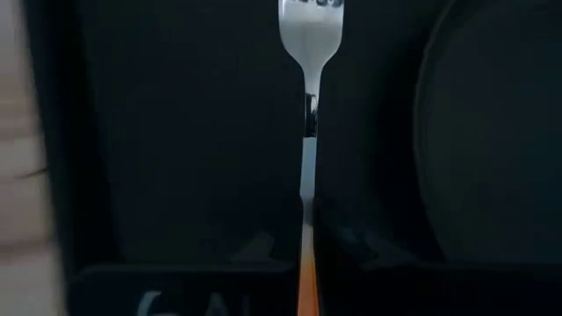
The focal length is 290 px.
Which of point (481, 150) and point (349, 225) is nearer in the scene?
point (349, 225)

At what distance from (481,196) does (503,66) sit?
3.53 inches

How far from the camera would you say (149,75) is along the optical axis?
0.18m

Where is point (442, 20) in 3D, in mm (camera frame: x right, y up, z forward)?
(104, 91, 183)

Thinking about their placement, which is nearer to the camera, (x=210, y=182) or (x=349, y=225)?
(x=349, y=225)

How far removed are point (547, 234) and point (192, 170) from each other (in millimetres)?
234

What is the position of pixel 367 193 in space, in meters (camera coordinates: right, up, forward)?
(0.053, -0.021, 0.179)

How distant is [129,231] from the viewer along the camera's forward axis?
0.559ft

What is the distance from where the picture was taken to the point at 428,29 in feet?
0.63

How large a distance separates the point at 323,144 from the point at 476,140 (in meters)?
0.10

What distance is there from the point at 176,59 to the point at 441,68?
173mm

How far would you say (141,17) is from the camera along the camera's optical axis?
18.3 centimetres

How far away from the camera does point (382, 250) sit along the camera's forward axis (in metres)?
0.07

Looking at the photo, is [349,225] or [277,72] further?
[277,72]

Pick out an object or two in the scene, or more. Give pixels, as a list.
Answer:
- fork (306, 53)

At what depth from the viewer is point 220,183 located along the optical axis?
177 millimetres

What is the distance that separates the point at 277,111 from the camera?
18.3 centimetres

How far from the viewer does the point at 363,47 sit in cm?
18.9
